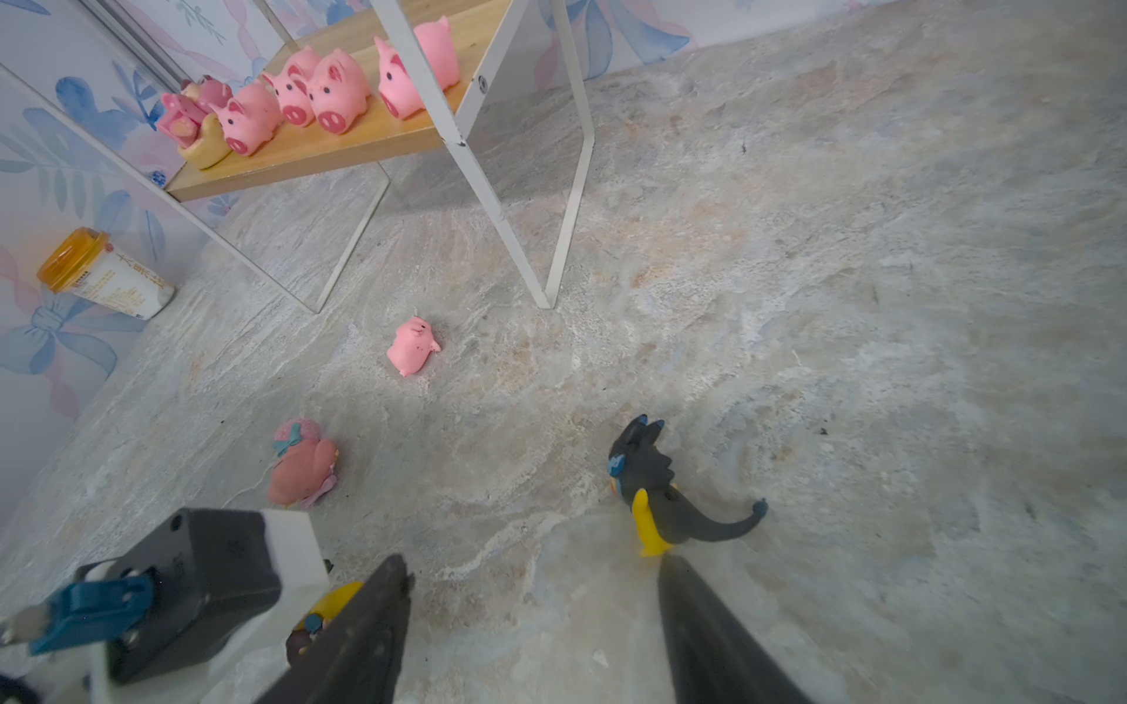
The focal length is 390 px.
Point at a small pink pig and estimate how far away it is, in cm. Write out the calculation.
Pixel: (412, 345)
Edge pixels: (392, 363), (431, 329)
Size in the image = sqrt((431 - 392)**2 + (363 - 329)**2) = 52 px
Actual size ~ 4.2 cm
Distance from the camera = focal length * actual size / size in the image = 390 * 4.2 / 52 = 31.5 cm
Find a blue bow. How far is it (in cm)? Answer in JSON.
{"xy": [283, 446], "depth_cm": 32.2}
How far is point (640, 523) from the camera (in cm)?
20.3
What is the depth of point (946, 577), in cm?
17.8
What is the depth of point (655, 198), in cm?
34.8
